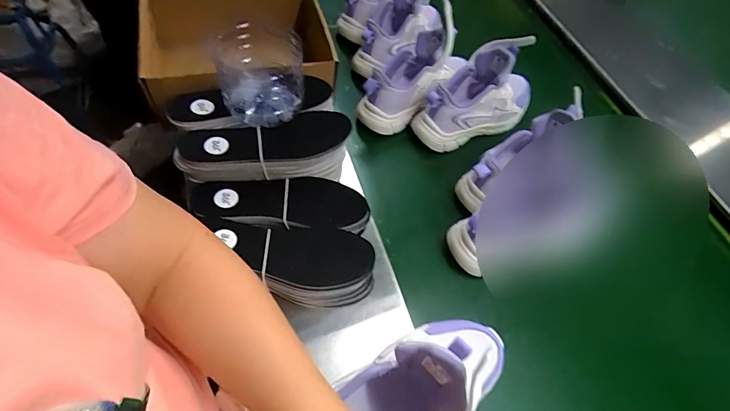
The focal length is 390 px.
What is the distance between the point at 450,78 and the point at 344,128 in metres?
0.234

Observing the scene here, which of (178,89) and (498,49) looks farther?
(498,49)

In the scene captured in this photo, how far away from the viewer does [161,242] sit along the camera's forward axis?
0.830 ft

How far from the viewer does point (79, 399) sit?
150 millimetres

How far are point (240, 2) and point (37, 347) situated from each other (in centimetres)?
58.4

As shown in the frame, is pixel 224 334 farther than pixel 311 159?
No

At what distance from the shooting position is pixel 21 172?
16.9 cm

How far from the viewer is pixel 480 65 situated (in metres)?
0.614

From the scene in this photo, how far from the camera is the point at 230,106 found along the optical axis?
0.490 meters

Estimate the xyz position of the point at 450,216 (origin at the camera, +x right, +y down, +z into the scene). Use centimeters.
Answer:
(13.0, 1.6, 59.0)

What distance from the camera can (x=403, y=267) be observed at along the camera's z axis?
1.814ft

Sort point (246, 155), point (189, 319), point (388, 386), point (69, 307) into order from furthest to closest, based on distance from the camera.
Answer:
point (246, 155), point (388, 386), point (189, 319), point (69, 307)

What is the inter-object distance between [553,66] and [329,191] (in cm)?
75.6

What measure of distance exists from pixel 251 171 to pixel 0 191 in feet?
1.078

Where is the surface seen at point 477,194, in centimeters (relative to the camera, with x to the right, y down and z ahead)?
(16.0, -1.6, 55.1)

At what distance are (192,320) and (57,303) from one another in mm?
104

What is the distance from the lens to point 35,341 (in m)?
0.143

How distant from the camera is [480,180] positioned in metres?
0.552

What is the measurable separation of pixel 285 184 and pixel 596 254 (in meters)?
0.442

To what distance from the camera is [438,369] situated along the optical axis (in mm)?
329

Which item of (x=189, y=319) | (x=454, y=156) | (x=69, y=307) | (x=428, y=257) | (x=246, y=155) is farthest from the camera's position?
(x=454, y=156)

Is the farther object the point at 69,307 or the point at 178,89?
the point at 178,89

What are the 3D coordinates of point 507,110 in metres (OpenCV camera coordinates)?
(0.243, -0.162, 0.663)
